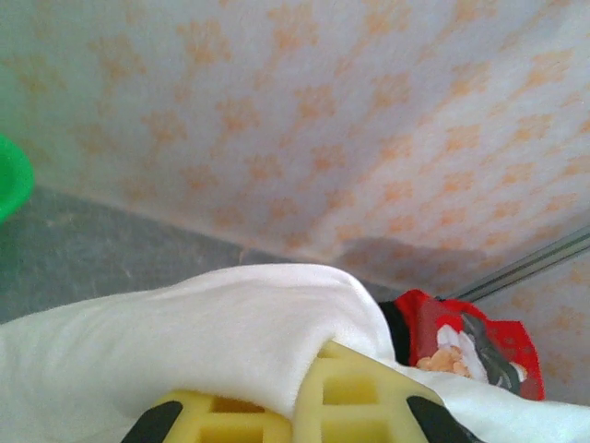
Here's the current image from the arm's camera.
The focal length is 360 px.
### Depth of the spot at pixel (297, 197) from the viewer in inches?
22.7 inches.

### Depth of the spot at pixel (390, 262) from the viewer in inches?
29.9 inches.

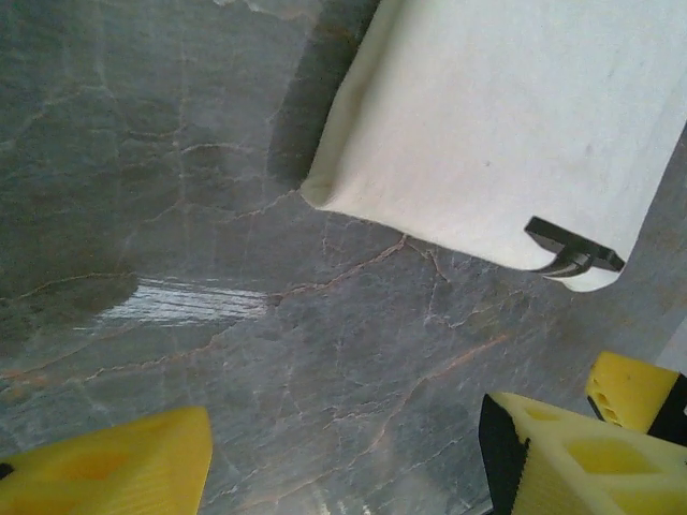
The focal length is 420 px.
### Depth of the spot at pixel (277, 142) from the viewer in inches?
4.4 inches.

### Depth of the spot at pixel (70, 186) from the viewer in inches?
3.4 inches.

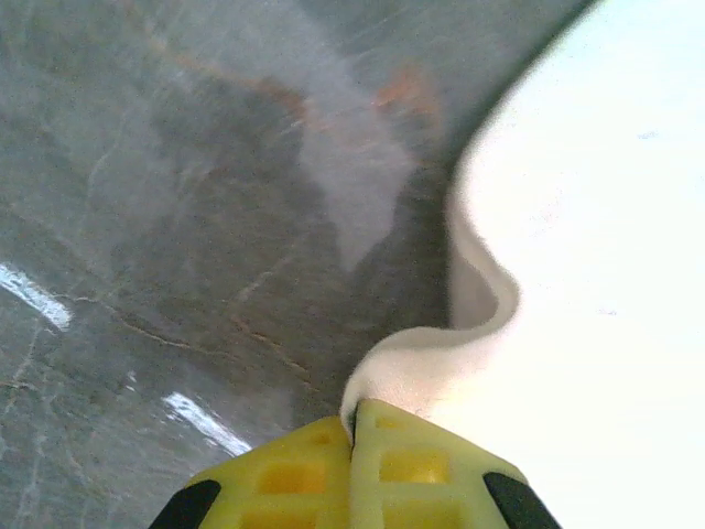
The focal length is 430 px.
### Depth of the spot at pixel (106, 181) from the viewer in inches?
3.4 inches.

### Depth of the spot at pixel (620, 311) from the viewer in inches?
4.8 inches.

